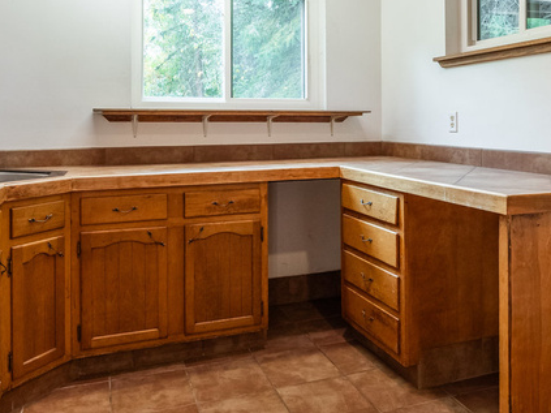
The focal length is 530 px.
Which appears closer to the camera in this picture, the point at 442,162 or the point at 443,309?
the point at 443,309

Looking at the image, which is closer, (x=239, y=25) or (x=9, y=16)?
(x=9, y=16)

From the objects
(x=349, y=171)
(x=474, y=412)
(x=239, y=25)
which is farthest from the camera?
(x=239, y=25)

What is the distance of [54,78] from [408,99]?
81.3 inches

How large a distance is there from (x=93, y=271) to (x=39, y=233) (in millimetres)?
308

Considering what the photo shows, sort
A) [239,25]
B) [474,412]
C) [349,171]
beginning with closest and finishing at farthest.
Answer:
[474,412]
[349,171]
[239,25]

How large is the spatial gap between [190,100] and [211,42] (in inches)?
15.5

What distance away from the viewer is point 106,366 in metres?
2.60

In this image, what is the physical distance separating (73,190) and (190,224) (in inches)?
21.4

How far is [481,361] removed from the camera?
8.32 ft

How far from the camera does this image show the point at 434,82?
2.95 meters

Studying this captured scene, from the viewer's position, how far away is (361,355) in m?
2.76

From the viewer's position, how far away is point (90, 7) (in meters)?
2.84

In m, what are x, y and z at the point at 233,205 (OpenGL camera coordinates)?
(-0.20, 0.03, -2.63)

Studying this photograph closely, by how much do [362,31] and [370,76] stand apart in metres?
0.30

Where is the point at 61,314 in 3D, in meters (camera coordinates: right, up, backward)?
(-0.91, -0.43, -2.43)

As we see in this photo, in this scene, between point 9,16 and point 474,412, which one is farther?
point 9,16

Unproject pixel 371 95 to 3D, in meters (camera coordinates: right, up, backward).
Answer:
(0.65, 0.77, -3.49)

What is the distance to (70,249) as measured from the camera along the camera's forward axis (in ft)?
7.89

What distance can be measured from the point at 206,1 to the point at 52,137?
1196 millimetres

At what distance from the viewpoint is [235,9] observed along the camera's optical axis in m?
3.19

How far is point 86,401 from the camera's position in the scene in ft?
7.80

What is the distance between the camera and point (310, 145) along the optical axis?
11.0ft
